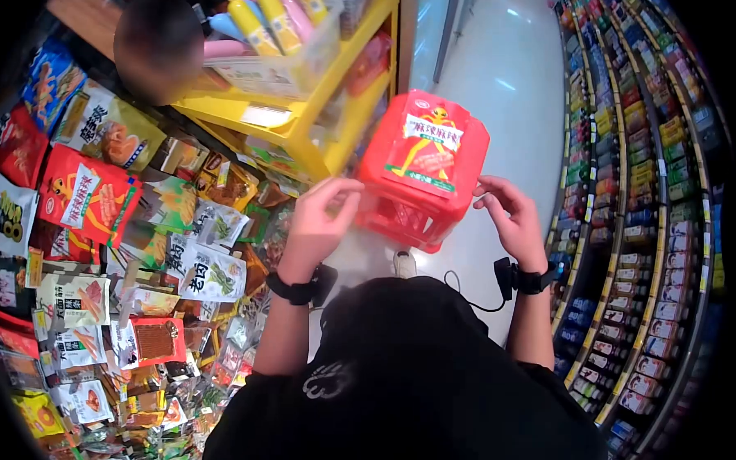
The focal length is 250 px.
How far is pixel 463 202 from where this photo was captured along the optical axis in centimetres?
58.6

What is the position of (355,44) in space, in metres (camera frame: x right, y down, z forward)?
(-0.019, -0.346, 0.377)

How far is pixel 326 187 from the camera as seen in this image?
0.339 meters

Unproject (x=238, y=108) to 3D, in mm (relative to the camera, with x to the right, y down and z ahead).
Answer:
(-225, -214, 363)

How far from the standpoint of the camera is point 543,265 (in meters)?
0.319

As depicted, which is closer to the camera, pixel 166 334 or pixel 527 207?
pixel 527 207

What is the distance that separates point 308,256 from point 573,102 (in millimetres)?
2661

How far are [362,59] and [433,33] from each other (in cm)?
104.2

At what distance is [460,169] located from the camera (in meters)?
0.574

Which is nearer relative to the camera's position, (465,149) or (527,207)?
(527,207)

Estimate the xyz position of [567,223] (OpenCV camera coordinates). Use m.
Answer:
(1.385, -0.043, 1.337)

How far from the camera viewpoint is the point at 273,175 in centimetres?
85.7

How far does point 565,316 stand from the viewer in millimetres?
1013

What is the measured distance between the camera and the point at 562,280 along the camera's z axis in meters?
1.212

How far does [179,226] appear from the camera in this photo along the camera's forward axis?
0.638m

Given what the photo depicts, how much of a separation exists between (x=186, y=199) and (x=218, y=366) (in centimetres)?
132.7

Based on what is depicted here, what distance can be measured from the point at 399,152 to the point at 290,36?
1.228 ft

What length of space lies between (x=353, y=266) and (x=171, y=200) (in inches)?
45.67

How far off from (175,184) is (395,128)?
693mm

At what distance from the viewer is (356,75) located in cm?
58.6
